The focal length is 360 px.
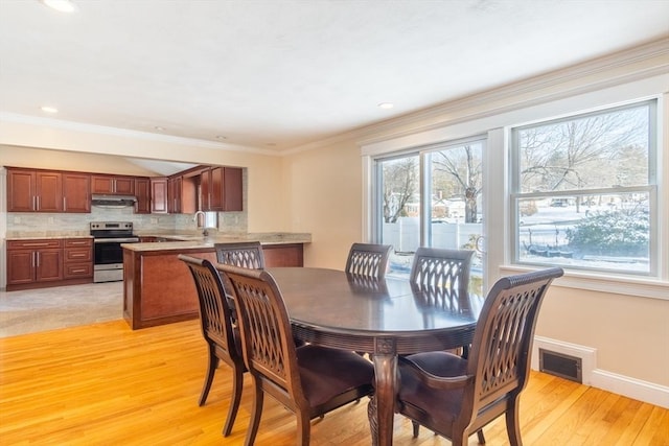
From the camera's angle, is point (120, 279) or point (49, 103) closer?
point (49, 103)

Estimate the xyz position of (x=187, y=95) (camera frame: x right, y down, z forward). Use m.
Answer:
(-1.30, -1.13, 3.21)

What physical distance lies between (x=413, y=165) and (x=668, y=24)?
2.30 m

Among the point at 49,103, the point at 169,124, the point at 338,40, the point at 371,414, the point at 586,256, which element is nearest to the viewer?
the point at 371,414

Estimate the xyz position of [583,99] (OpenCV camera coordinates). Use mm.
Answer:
(1812, -897, 2627)

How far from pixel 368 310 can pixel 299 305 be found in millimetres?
364

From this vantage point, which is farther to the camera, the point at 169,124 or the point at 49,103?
the point at 169,124

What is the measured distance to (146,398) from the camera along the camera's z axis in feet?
7.97

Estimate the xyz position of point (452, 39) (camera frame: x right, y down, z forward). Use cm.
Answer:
(73, -114, 223)

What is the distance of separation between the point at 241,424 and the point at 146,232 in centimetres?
674

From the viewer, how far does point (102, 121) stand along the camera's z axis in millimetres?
4000

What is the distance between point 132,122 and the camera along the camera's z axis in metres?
4.05

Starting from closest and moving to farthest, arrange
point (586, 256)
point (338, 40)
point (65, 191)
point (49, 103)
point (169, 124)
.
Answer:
point (338, 40), point (586, 256), point (49, 103), point (169, 124), point (65, 191)

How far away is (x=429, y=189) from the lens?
389cm

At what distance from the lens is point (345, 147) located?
4746 mm

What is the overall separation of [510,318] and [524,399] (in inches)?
54.3

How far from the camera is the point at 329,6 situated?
6.19 feet

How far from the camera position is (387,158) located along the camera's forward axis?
14.2ft

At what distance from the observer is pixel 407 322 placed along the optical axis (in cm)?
158

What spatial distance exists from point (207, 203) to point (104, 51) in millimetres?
3853

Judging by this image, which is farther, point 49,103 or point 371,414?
point 49,103

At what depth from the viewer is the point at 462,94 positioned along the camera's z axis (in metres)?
3.21

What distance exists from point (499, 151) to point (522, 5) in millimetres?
1411
